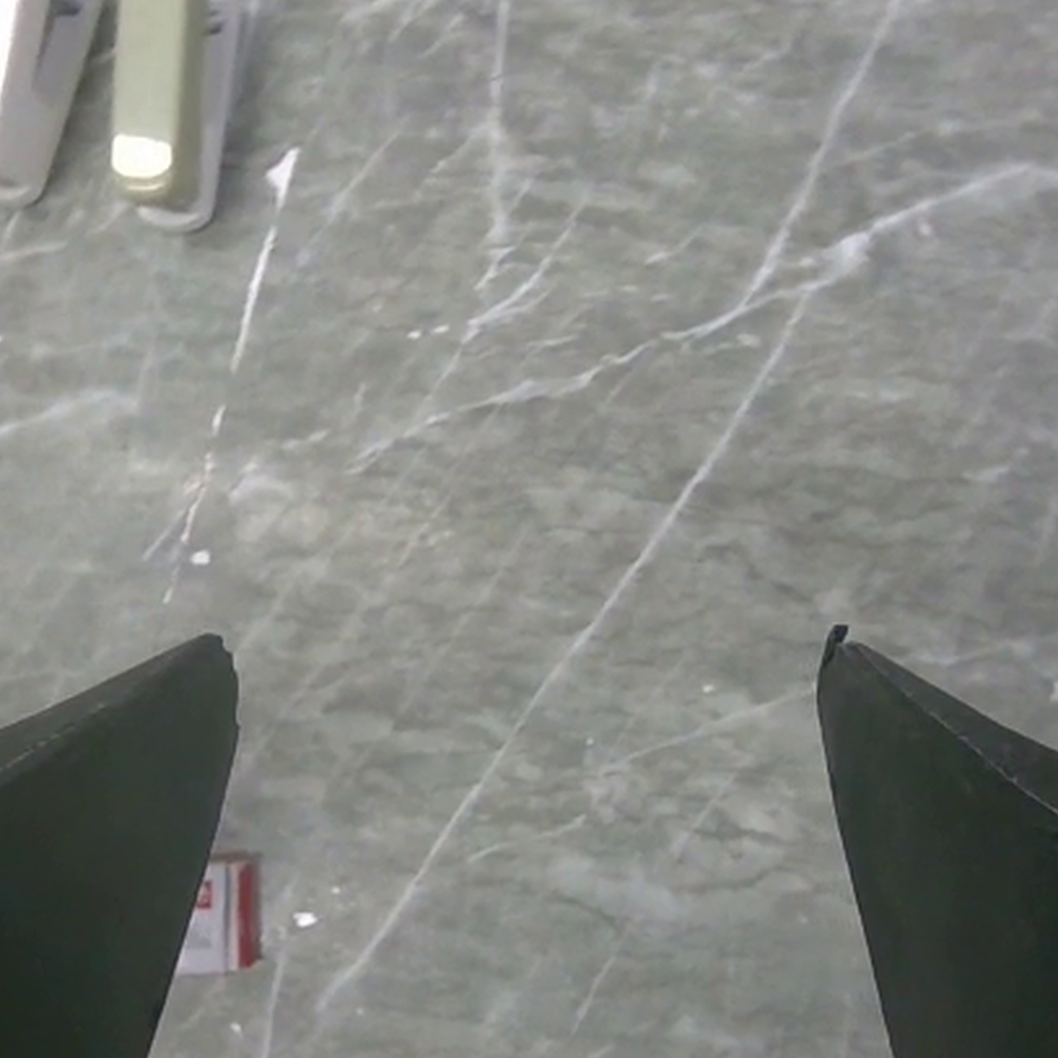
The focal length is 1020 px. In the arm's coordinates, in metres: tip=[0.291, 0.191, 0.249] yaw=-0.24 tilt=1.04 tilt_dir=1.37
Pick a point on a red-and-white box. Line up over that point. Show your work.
Red-and-white box: pixel (221, 942)
Spot straight below the gripper: (597, 691)
Gap right in the picture ≈ -0.136 m
Gap up in the picture ≈ -0.091 m
Picture right, in the arm's axes = (cos(yaw), sin(yaw)) = (cos(-0.24), sin(-0.24)) = (0.971, -0.238)
Picture up, in the arm's axes = (-sin(yaw), cos(yaw)) = (0.238, 0.971)
Move = gap right × picture right + gap up × picture up = -0.136 × (0.971, -0.238) + (-0.091) × (0.238, 0.971) = (-0.154, -0.056) m
Target = tip + move = (0.291, 0.191) + (-0.154, -0.056) = (0.137, 0.135) m
Distance to move = √((-0.154)² + (-0.056)²) = 0.164 m
Lined up before the move (within 0.02 m)? 0.164 ≥ 0.02, so no
